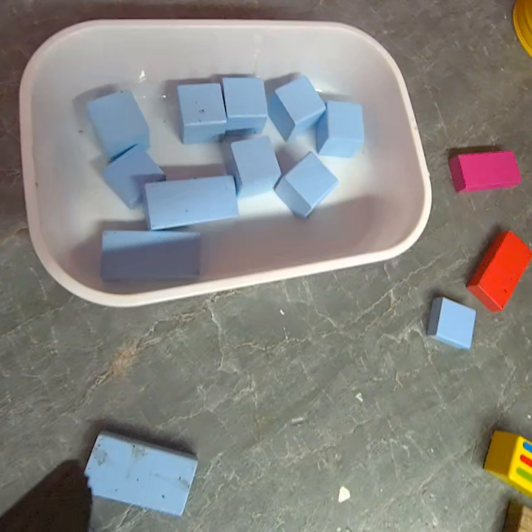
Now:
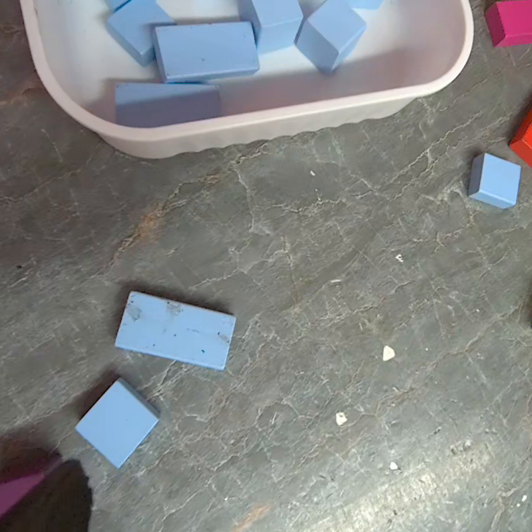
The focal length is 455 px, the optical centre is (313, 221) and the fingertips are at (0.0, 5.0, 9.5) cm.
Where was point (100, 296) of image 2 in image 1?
[69, 435]
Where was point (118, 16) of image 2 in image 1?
[111, 168]
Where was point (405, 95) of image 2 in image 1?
[369, 260]
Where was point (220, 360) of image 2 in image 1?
[179, 505]
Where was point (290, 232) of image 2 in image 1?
[257, 371]
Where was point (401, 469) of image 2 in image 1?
out of view
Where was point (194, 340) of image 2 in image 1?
[156, 485]
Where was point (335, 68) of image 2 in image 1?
[309, 214]
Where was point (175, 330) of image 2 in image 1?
[138, 474]
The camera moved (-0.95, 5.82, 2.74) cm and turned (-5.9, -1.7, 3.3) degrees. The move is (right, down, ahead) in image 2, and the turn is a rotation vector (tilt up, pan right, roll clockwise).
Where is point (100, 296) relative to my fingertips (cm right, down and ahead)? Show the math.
In image 1: (69, 435)
Lens distortion: small, but non-square pixels can throw off triangulation
Depth by eye ~ 25.9 cm
Right of the camera ~ -12.1 cm
Down from the camera ~ 4.0 cm
Offset = (right, down, depth) - fingertips = (-12.1, 4.0, 25.9) - (0.0, 5.0, 9.5) = (-12.1, -1.0, 16.4) cm
Between the fingers? no
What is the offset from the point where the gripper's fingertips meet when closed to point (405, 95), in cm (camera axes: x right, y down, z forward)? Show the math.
In image 1: (369, 260)
Lens distortion: small, but non-square pixels can throw off triangulation
Depth by eye ~ 25.7 cm
Right of the camera ~ 5.2 cm
Down from the camera ~ -6.7 cm
Offset = (right, down, depth) - fingertips = (5.2, -6.7, 25.7) - (0.0, 5.0, 9.5) = (5.2, -11.7, 16.2) cm
Between the fingers? no
